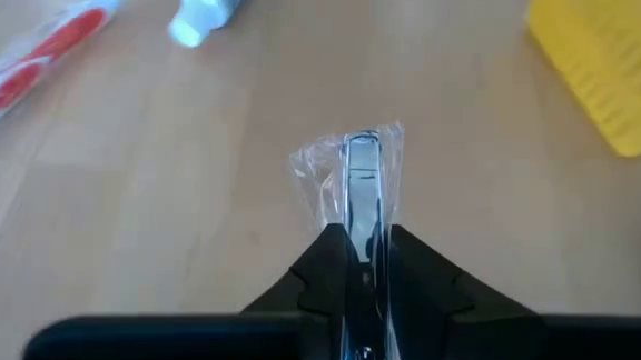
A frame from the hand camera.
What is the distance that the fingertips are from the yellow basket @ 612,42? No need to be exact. 13 centimetres
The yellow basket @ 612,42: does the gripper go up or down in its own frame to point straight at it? up
